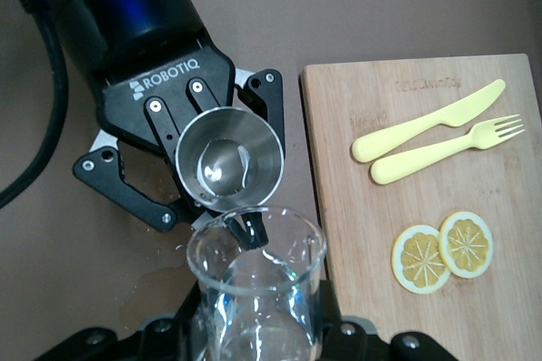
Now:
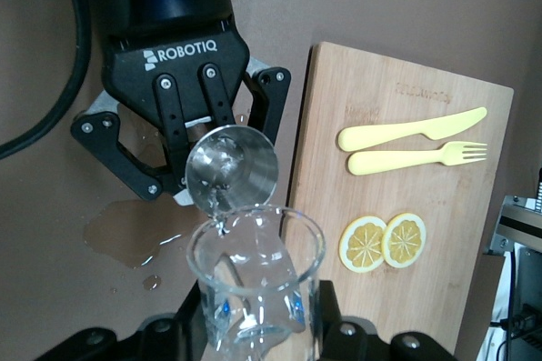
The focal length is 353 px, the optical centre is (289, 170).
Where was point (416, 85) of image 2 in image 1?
[416, 78]
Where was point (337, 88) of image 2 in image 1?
[335, 104]
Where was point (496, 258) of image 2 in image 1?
out of view
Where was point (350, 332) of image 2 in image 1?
on the gripper
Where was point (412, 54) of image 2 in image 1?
[403, 52]
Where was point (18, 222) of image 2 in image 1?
[57, 317]
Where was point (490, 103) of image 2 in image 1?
[505, 73]
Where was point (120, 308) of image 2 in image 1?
out of view
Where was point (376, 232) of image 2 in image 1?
[429, 242]
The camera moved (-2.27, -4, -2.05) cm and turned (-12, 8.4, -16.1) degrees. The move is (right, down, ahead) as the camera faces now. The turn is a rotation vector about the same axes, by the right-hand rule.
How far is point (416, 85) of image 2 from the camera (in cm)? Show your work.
In image 1: (416, 78)
Lens distortion: small
Corrected for the turn = (416, 78) rotated by (12, -8.4, 16.1) degrees = (398, 35)
Disparity in y = 35 - 85 = -50 px
Pixels from centre = 35 - 170 = -135 px
Depth = (focal length · move down - pixels from centre · move ahead) / disparity = (353 · (-4) - (-135) · (-2.05)) / (-50) = (-1412 - 276.75) / (-50) = -1688.75 / (-50) = 33.8 cm
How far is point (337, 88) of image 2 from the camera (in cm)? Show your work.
In image 1: (335, 104)
Lens distortion: small
Corrected for the turn = (335, 104) rotated by (12, -8.4, 16.1) degrees = (313, 35)
Disparity in y = 35 - 88 = -53 px
Pixels from centre = 35 - 170 = -135 px
Depth = (focal length · move down - pixels from centre · move ahead) / disparity = (353 · (-4) - (-135) · (-2.05)) / (-53) = (-1412 - 276.75) / (-53) = -1688.75 / (-53) = 31.9 cm
